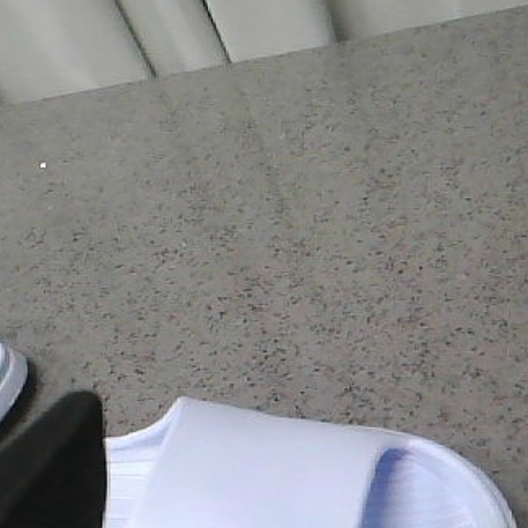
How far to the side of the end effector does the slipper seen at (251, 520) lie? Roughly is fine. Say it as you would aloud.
Two centimetres to the left
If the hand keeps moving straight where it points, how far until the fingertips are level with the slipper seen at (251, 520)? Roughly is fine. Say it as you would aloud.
Eleven centimetres
